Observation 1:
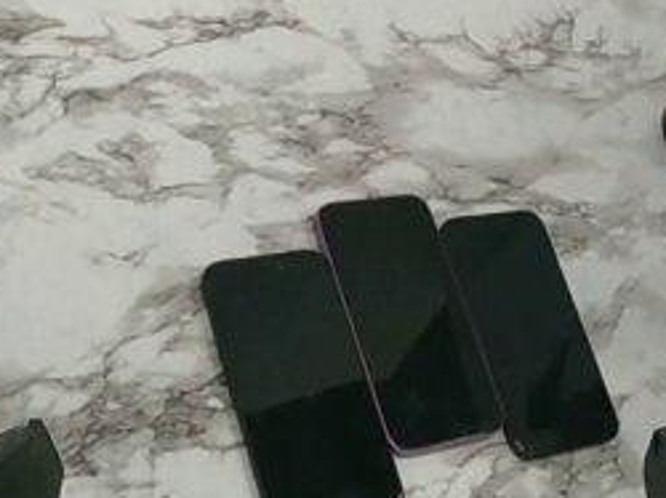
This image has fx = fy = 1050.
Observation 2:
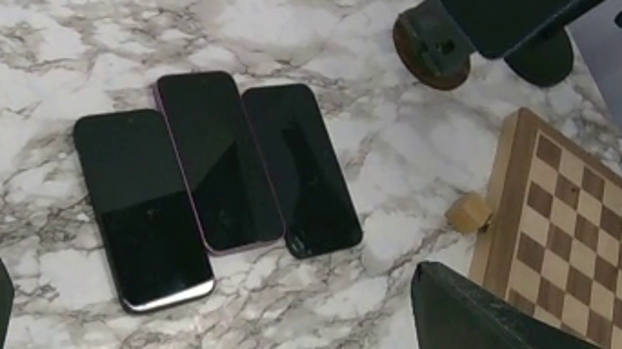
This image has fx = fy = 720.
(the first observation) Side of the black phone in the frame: right.
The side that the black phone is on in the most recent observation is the left.
